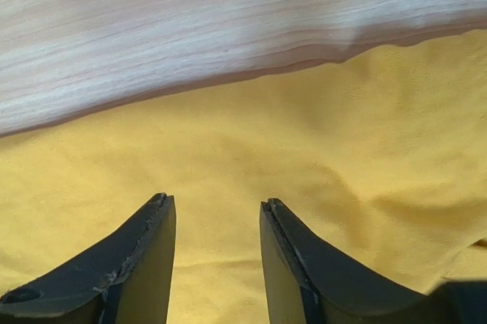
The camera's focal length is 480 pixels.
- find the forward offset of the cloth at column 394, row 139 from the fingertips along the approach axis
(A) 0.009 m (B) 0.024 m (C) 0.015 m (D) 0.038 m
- (D)
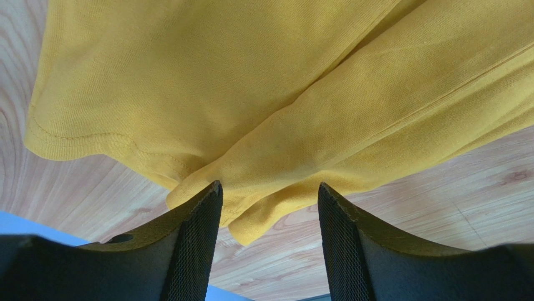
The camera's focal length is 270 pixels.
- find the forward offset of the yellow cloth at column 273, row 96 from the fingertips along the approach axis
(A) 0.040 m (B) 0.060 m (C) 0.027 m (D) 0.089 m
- (C)
